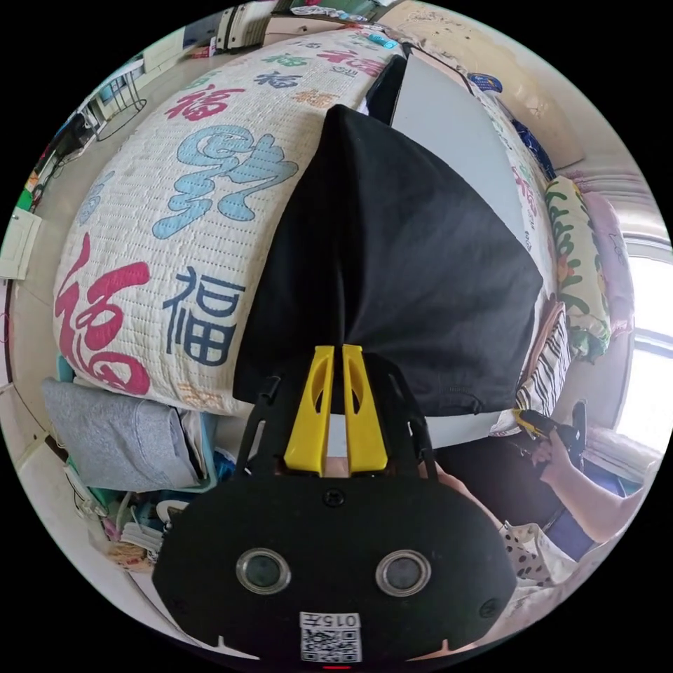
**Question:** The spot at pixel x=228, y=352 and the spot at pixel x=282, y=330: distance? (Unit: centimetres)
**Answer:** 7.0 centimetres

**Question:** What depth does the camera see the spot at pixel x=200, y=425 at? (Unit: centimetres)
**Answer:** 40.8 centimetres

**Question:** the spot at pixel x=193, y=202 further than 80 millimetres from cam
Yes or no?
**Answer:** Yes

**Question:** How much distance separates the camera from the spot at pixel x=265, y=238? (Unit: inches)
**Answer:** 7.9 inches

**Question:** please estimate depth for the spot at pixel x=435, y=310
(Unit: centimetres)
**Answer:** 27.3 centimetres

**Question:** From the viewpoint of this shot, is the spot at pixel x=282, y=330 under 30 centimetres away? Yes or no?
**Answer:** Yes

